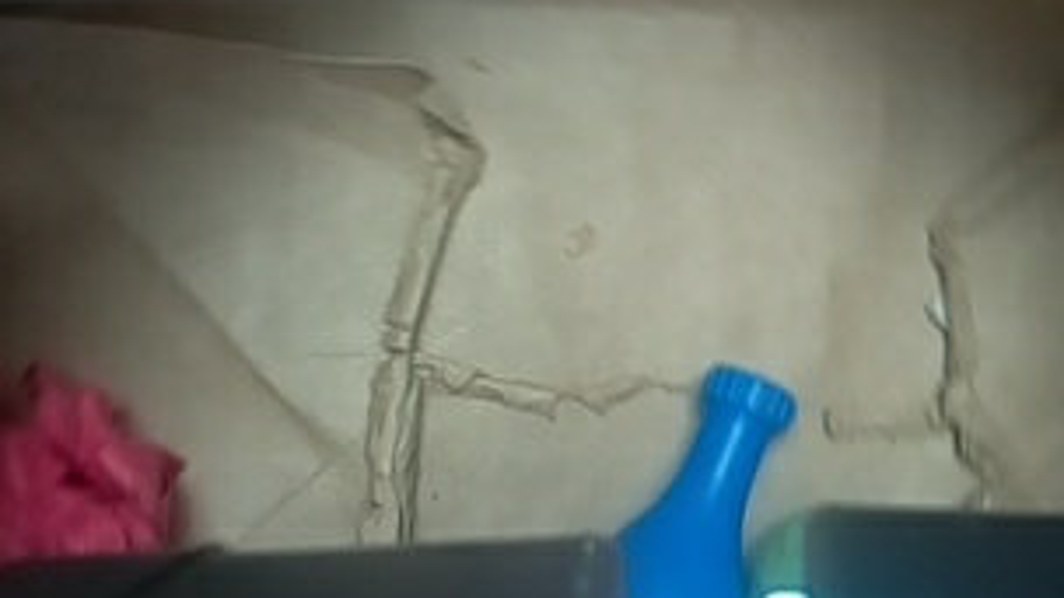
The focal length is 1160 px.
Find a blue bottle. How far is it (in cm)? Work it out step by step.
Position in the image: (684, 543)
Endpoints: (630, 528), (739, 553)
Span in pixels = √((739 − 630)² + (553 − 528)²) = 112 px
Real span ≈ 2.0 cm
Distance from the camera = focal length × real span / span in pixels = 1160 × 2.0 / 112 = 20.7 cm
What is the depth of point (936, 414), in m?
0.219
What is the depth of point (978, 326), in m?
0.221
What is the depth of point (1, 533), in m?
0.159
